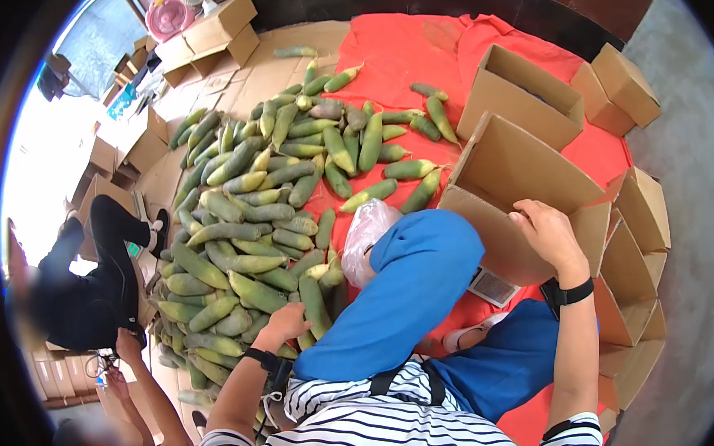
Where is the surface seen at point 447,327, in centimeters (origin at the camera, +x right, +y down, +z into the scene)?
(26.5, 31.2, 66.7)

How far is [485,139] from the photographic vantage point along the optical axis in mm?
480

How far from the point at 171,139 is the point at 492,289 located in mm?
1650

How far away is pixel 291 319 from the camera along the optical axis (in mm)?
454

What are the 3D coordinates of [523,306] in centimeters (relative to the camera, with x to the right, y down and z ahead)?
(36.7, 18.5, 44.2)

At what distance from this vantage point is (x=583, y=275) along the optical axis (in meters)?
0.23

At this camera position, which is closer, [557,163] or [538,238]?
[538,238]

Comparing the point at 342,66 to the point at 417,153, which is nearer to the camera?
the point at 417,153

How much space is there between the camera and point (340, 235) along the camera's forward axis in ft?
2.60

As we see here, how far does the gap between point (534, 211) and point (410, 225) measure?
0.19 metres

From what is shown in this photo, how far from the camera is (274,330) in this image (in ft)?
1.33

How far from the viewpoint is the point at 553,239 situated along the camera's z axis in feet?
0.88

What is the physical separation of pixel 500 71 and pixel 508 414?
1.23 m

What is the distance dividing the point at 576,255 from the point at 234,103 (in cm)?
142.7

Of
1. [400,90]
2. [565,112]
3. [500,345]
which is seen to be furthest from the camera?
[400,90]

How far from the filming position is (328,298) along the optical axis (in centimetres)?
71.4

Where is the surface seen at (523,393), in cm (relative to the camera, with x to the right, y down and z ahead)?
(25.8, 27.3, 26.2)

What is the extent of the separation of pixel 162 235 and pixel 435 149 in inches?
48.38

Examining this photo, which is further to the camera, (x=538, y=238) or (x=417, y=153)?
(x=417, y=153)

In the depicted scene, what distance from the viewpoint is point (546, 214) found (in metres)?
0.29

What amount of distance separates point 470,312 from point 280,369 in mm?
560

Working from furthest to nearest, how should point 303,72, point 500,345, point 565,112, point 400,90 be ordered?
point 303,72 → point 400,90 → point 565,112 → point 500,345

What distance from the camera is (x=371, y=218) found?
69.2 cm
